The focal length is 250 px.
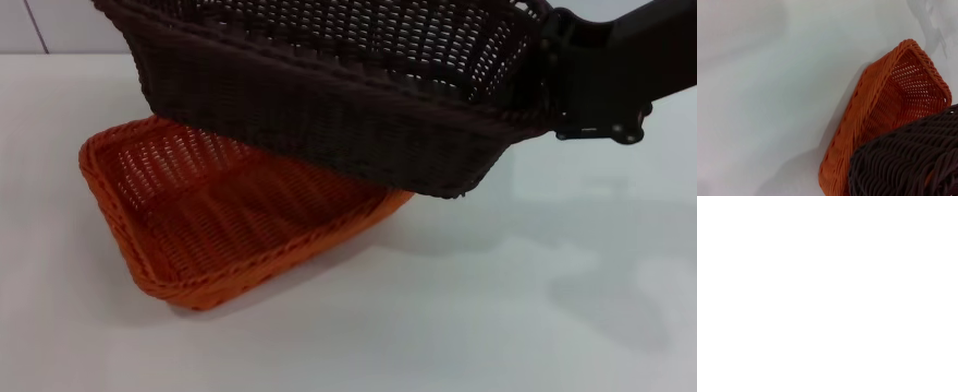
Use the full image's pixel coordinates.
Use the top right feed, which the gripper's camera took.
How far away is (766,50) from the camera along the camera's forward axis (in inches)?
13.18

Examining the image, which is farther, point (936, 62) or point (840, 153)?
point (936, 62)

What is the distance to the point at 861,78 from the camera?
439 mm

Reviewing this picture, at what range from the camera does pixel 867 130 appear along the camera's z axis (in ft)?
1.484

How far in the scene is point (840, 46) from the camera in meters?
0.416

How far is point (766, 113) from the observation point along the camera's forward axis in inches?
13.41

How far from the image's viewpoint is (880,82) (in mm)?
354

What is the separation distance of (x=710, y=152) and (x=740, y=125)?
46mm

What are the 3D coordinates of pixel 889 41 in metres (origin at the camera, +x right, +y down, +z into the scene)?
(0.118, -0.114, 0.494)

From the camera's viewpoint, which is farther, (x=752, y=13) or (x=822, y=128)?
(x=822, y=128)

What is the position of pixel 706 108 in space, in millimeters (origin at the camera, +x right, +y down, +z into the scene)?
(-145, 12, 293)

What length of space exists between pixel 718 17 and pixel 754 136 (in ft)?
0.508

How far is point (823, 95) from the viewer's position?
39.9cm

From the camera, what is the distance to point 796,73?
365mm

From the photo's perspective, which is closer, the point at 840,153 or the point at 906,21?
the point at 840,153

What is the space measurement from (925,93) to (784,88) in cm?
28.3

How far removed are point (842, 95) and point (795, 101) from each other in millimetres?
92
